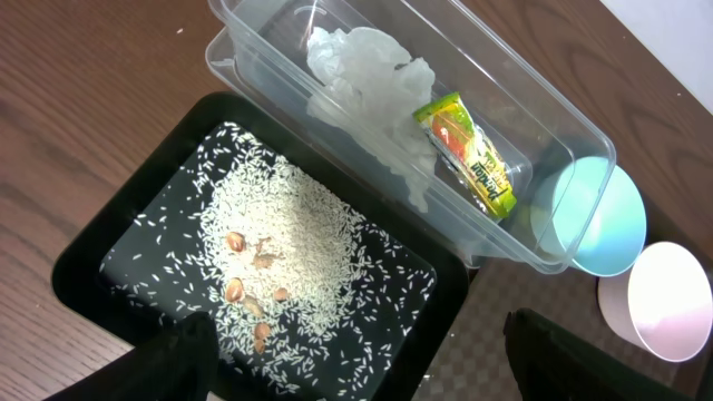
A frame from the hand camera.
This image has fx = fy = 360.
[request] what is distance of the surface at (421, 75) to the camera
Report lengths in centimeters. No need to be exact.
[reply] 34 cm.
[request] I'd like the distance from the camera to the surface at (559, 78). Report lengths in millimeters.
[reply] 436 mm.
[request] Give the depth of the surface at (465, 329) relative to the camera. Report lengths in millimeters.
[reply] 351 mm.
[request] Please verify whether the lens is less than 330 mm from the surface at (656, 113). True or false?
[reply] False.
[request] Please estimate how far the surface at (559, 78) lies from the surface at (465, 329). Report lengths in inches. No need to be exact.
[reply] 13 in.
